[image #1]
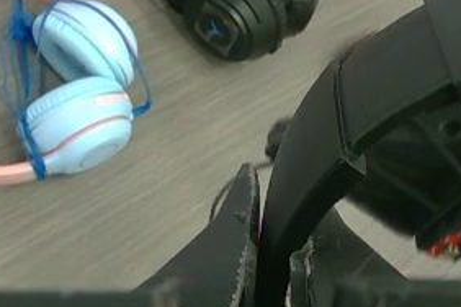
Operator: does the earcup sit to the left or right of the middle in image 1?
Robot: left
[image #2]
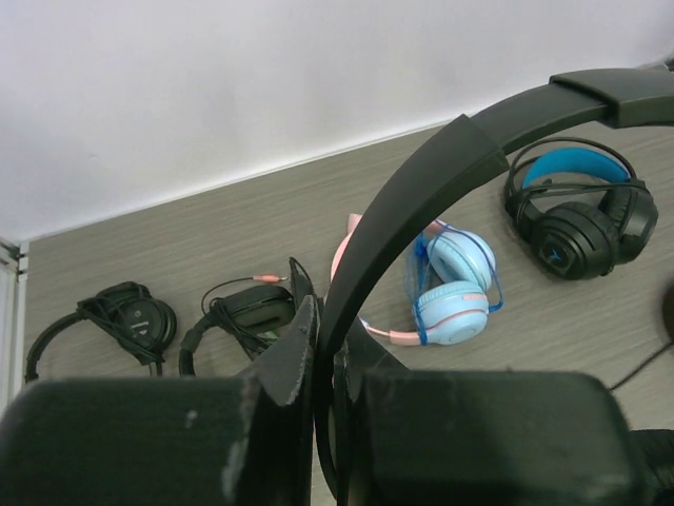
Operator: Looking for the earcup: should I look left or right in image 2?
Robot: right
